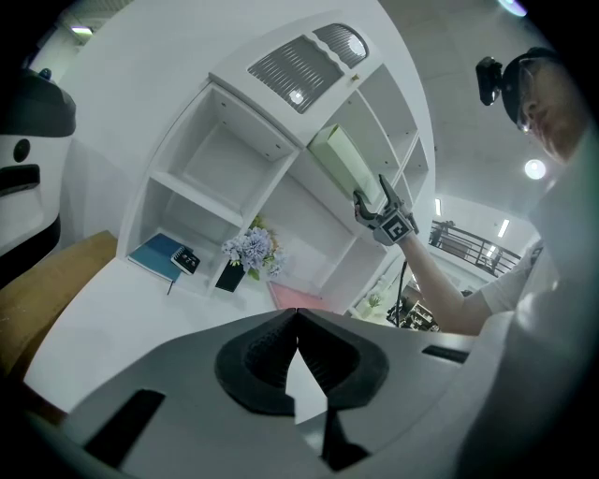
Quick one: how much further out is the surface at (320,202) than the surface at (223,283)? 0.260 metres farther.
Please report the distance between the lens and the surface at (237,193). Estimated at 0.503 metres.
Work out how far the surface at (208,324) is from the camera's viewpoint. I'd estimate 0.291 metres.
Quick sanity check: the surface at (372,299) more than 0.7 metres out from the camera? yep
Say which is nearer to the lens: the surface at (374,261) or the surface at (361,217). The surface at (361,217) is closer.
